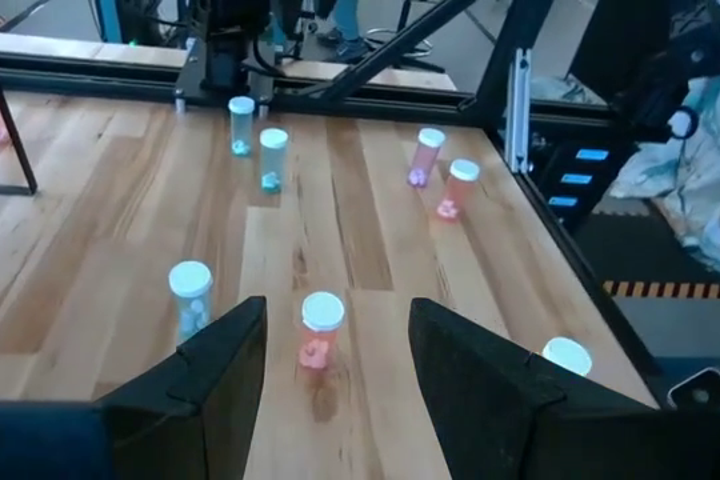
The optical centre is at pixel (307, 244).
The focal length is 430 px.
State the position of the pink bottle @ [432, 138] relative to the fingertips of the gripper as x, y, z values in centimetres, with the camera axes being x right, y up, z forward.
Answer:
[12.0, 12.9, 33.7]
